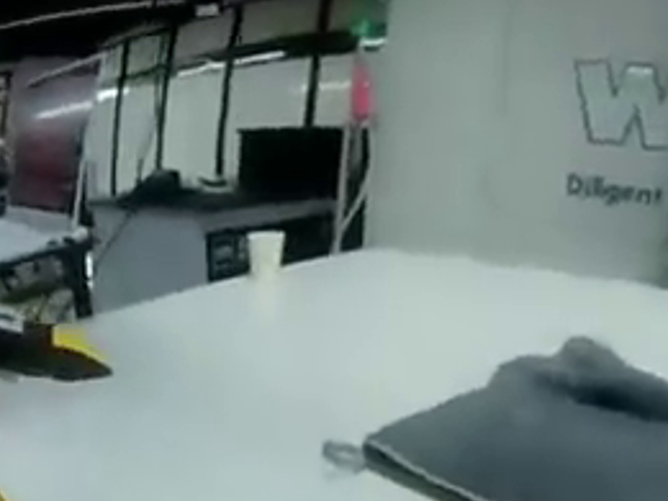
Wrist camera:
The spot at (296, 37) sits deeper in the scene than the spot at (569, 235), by 1469mm.
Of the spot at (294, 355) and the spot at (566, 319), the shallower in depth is the spot at (294, 355).
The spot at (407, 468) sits 395mm from the camera.
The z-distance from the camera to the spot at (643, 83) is 2365mm.
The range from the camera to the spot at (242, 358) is 647mm.
